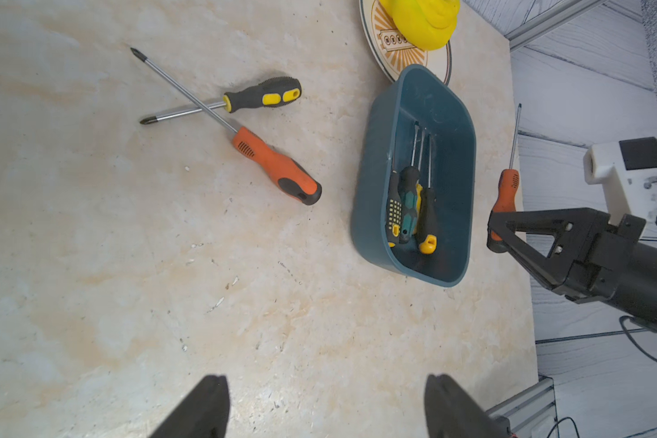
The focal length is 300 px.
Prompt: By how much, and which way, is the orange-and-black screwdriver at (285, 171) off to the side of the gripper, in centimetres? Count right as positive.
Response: -3.0

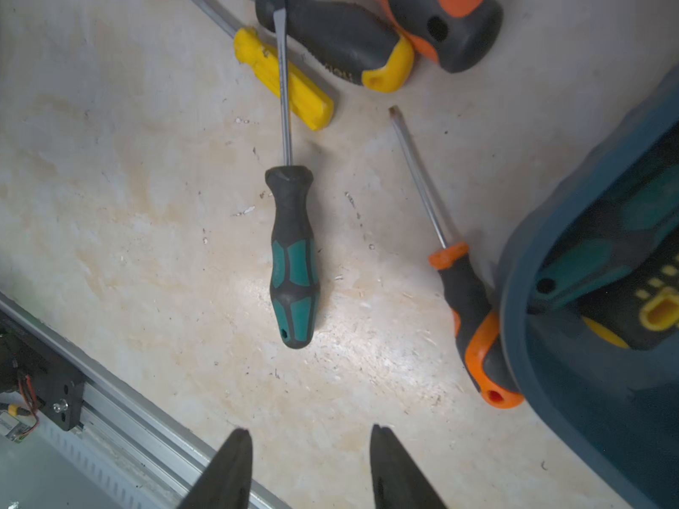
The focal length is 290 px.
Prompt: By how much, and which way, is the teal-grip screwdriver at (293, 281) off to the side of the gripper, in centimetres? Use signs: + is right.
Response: -1.1

